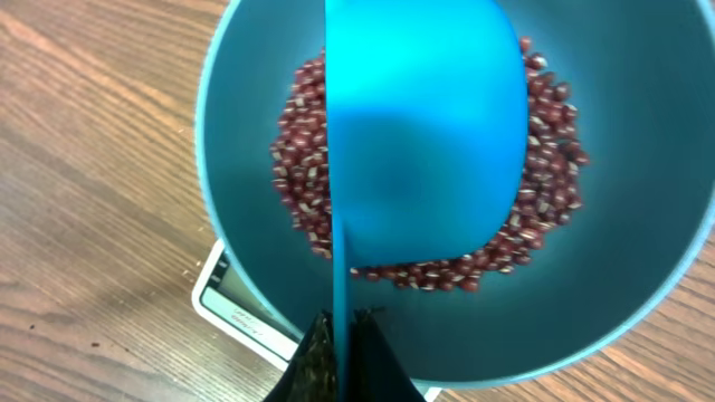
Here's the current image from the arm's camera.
Looking at this photo, what's the depth of point x=238, y=344?
(A) 33 centimetres (B) 23 centimetres
B
Looking at this photo, what's the depth of point x=709, y=140?
(A) 11 centimetres (B) 7 centimetres
A
Looking at this photo, what's the depth of point x=432, y=362?
(A) 7 centimetres (B) 12 centimetres
B
Looking at this photo, what's the depth of point x=486, y=317?
(A) 10 centimetres (B) 14 centimetres
B
Looking at this photo, what's the depth of point x=664, y=258?
(A) 24 centimetres (B) 51 centimetres (C) 11 centimetres
C
Looking at this photo, what's the depth of point x=117, y=80?
(A) 24 centimetres (B) 13 centimetres
A
At what distance from the camera does point x=98, y=336 appear?
(A) 24 centimetres (B) 44 centimetres
A
How much distance lies between point x=117, y=80 and point x=664, y=258, point to point?
(A) 30 centimetres (B) 17 centimetres (C) 54 centimetres
A
